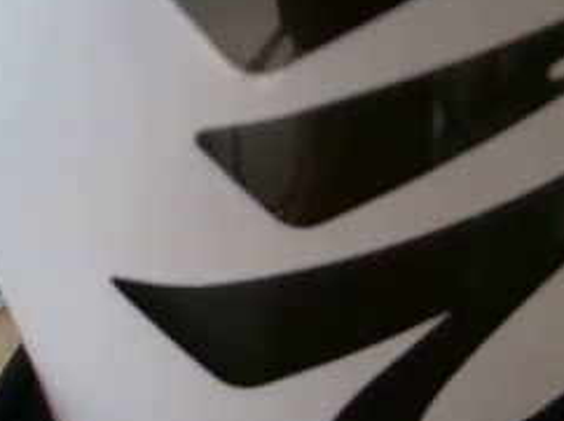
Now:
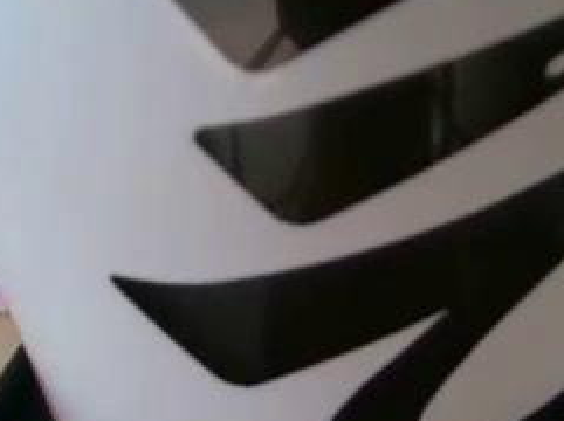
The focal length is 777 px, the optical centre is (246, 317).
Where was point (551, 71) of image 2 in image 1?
on the gripper
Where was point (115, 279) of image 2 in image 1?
on the gripper
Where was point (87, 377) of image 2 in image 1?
on the gripper
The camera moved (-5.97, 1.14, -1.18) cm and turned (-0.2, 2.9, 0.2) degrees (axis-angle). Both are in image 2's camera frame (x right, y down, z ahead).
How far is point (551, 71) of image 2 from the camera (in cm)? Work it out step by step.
Same point in image 1: it moves with the camera, so can't triangulate
Depth by eye ≈ 4.7 cm
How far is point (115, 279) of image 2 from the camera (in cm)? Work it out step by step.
Same point in image 1: it moves with the camera, so can't triangulate
Depth by eye ≈ 5.8 cm
